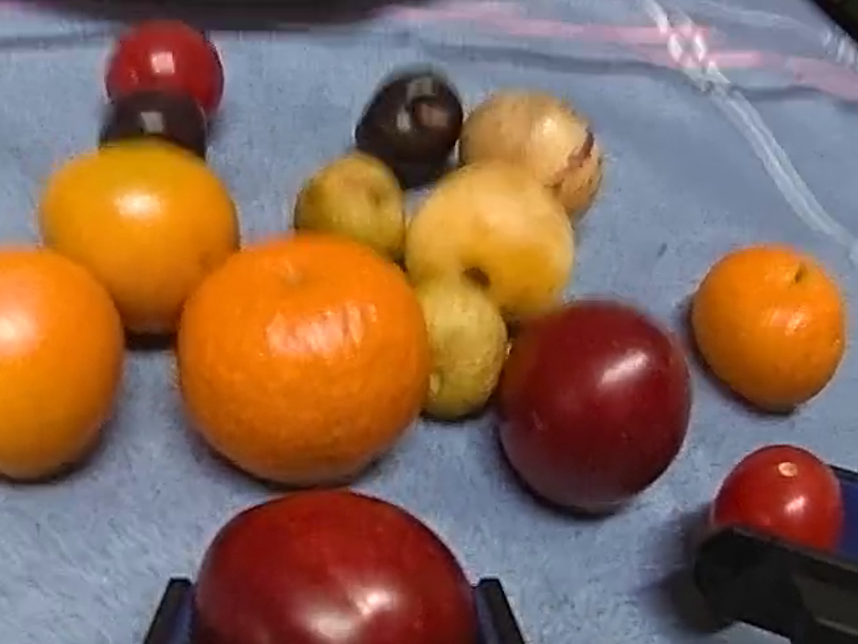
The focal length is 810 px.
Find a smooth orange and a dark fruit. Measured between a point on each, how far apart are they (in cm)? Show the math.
Smooth orange: at (304, 356), depth ≈ 12.9 cm
Dark fruit: at (596, 385), depth ≈ 14.2 cm
Offset across the image ≈ 5.3 cm
Depth offset = 14.2 - 12.9 = 1.3 cm
Distance = √(offset across the image² + depth offset²) = √(5.3² + 1.3²) = 5.5 cm
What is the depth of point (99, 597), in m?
0.13
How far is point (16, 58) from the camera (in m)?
0.21
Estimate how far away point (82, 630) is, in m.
0.13
